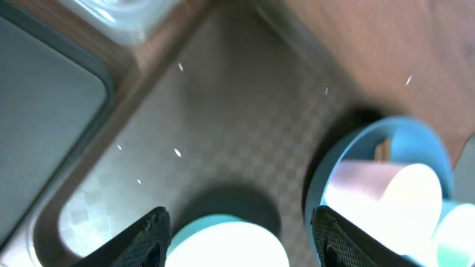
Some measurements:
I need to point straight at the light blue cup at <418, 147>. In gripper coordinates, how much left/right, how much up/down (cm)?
right by 21.6 cm, then down by 7.0 cm
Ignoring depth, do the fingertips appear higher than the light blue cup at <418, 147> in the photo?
no
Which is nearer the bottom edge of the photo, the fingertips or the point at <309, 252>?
the point at <309, 252>
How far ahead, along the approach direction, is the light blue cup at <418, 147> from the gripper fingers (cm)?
18.1 cm
